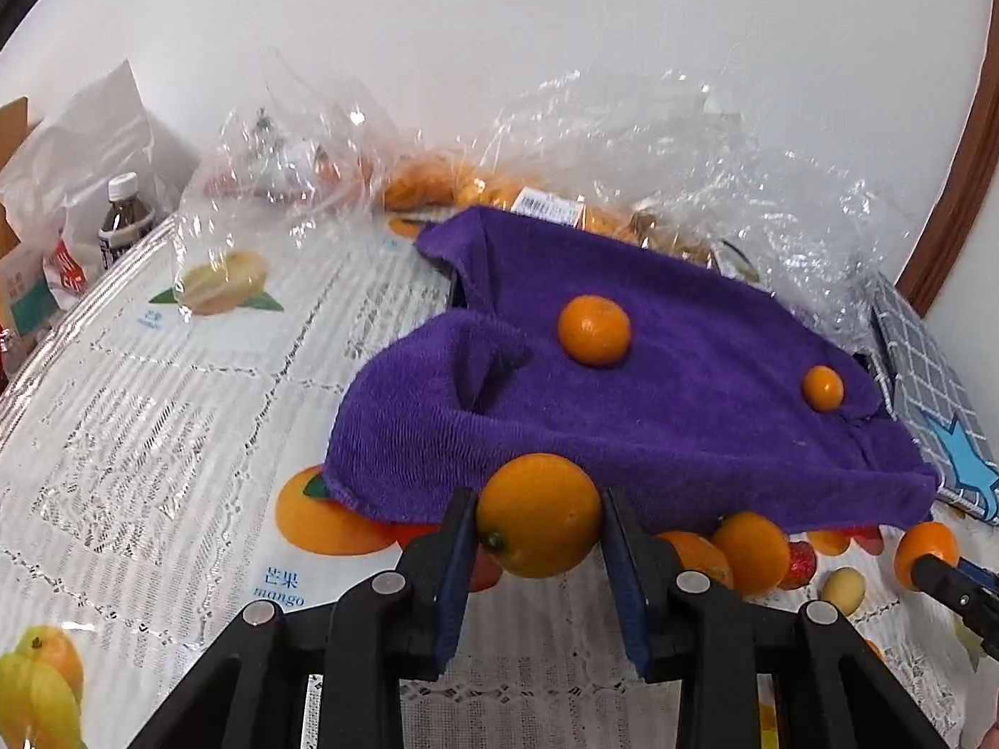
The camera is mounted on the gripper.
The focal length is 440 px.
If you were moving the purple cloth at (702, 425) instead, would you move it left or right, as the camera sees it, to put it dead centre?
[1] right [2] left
[2] left
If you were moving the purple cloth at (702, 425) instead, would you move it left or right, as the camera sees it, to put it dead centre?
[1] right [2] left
[2] left
